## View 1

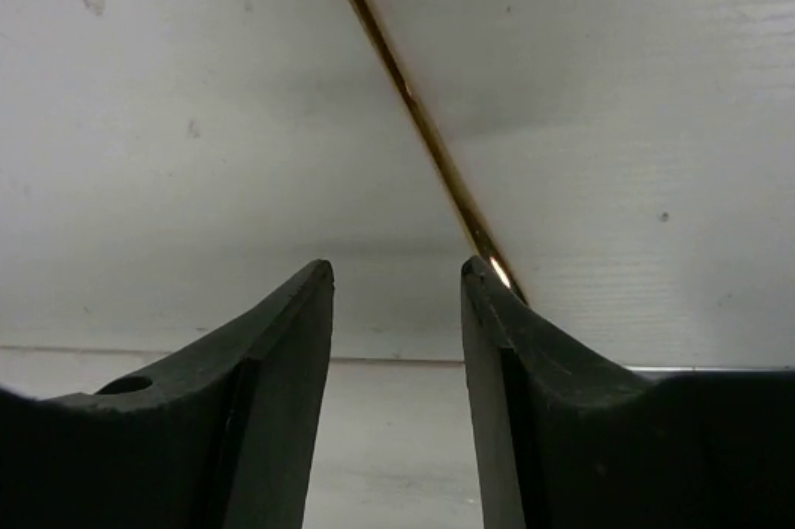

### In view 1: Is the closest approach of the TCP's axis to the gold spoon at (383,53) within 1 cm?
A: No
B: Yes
A

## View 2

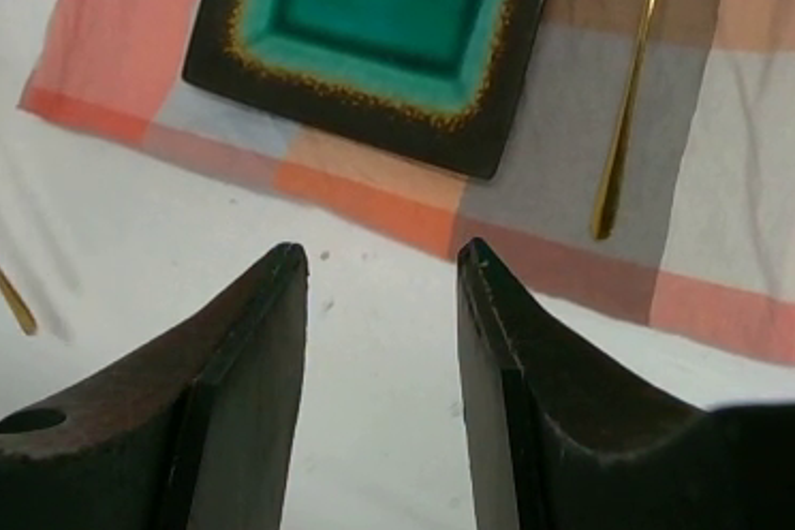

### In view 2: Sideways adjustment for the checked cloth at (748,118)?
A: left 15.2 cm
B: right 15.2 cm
B

